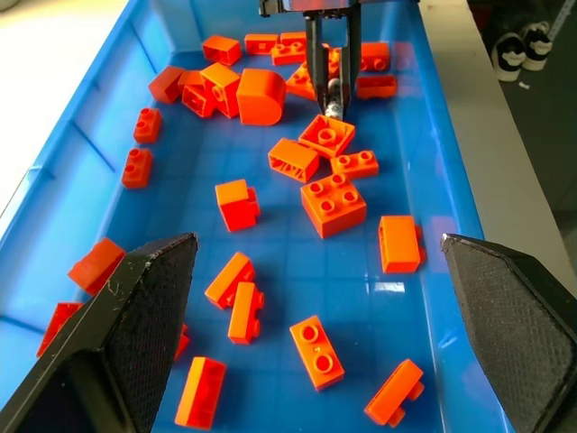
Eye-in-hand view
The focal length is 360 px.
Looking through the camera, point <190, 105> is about 290 millimeters away.
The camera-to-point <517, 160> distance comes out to 248 millimeters.
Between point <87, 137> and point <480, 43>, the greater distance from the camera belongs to point <480, 43>.
